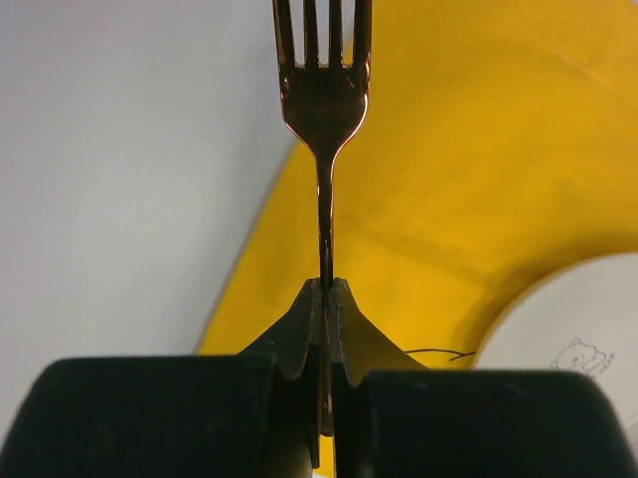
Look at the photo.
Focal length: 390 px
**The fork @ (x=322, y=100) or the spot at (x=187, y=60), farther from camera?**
the spot at (x=187, y=60)

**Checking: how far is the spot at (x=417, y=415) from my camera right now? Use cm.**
around 3.1cm

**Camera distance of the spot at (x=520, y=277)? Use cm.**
around 26.6cm

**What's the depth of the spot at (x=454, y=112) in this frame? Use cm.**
around 22.7cm

